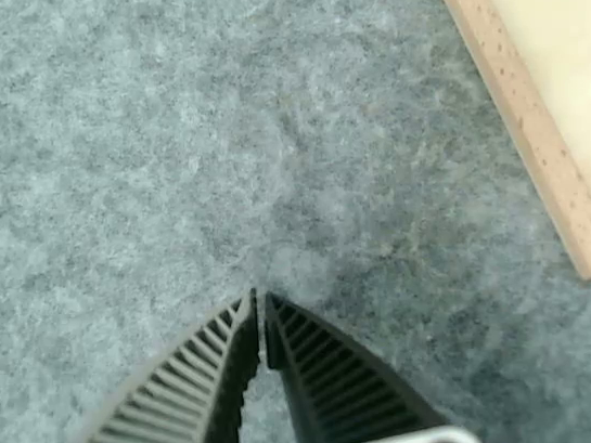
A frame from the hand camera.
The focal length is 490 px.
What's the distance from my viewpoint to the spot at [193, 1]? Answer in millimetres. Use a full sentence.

The camera is separated from the spot at [193, 1] by 159 mm.

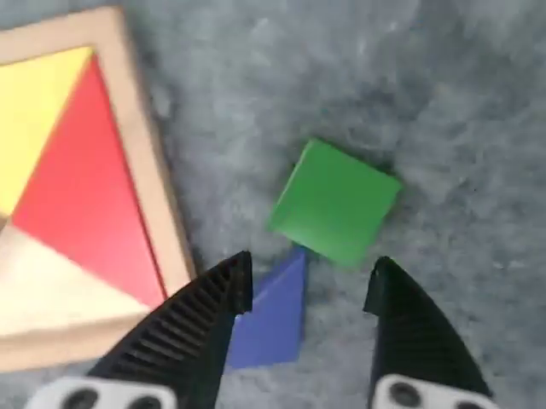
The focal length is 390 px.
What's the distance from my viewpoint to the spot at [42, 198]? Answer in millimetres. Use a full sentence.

The camera is separated from the spot at [42, 198] by 141 mm.

